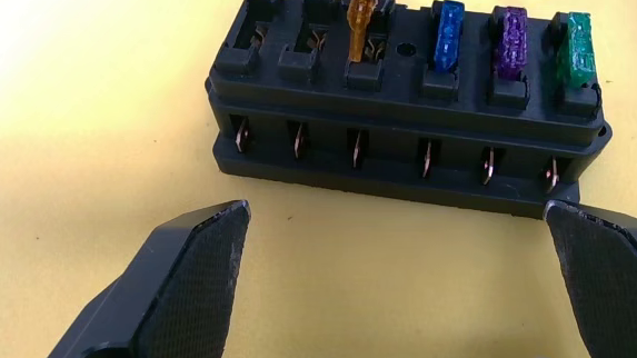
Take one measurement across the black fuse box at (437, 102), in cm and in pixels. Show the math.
Physical size ≈ 9.1 cm
Endpoints: (208, 78), (604, 121)
Apparent size = √((604 − 208)² + (121 − 78)²) = 398 px
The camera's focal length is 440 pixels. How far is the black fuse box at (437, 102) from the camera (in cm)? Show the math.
Depth = focal length × physical size ÷ apparent size = 440 × 9.1 ÷ 398 = 10.1 cm
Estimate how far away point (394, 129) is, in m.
0.10
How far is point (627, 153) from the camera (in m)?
0.12
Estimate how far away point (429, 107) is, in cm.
10.0
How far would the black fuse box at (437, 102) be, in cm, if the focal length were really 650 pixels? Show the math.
Depth = focal length × physical size ÷ apparent size = 650 × 9.1 ÷ 398 = 14.9 cm
